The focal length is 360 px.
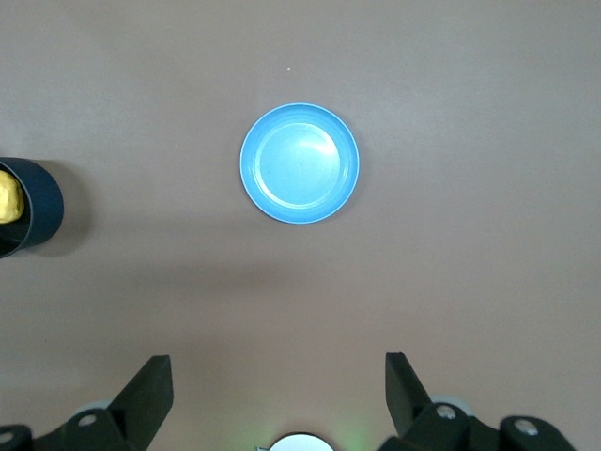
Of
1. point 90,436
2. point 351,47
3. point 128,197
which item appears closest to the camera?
point 90,436

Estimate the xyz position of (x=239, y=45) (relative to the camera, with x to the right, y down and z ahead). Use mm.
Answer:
(-103, -296, 590)

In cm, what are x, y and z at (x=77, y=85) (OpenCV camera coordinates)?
(-38.3, -24.0, 61.2)

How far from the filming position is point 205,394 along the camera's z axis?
0.704 meters

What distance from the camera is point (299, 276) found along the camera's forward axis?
0.655 m

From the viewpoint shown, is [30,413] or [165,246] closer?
[165,246]

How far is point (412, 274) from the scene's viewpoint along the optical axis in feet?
2.121

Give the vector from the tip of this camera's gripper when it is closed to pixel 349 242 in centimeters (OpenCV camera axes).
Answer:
(9.3, -3.2, 47.7)

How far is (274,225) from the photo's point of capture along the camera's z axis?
64.1 cm

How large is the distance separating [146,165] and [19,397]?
54.4cm

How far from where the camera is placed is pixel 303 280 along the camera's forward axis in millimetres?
656

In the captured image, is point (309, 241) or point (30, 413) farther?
point (30, 413)

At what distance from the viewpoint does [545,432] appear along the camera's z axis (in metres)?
0.092

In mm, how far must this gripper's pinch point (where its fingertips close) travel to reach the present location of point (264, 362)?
563

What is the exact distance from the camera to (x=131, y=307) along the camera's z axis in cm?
67.9

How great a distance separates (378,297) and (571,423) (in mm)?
447

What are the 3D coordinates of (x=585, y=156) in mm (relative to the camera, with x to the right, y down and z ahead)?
(471, -118, 599)

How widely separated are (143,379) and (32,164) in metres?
0.656

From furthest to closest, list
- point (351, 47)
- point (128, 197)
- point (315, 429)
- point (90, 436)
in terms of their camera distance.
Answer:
point (315, 429)
point (128, 197)
point (351, 47)
point (90, 436)

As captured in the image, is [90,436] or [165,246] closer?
[90,436]

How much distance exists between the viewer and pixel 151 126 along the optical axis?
619mm

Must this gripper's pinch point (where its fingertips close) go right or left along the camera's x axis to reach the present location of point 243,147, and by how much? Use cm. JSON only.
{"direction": "left", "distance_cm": 8.6}

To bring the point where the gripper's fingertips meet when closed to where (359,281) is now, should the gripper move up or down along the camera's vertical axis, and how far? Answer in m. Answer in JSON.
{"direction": "down", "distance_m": 0.038}

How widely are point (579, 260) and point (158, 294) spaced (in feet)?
2.487

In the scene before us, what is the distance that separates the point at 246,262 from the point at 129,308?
24.4 cm

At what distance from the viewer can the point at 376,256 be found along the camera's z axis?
2.111 feet

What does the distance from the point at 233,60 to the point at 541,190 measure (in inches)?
22.09
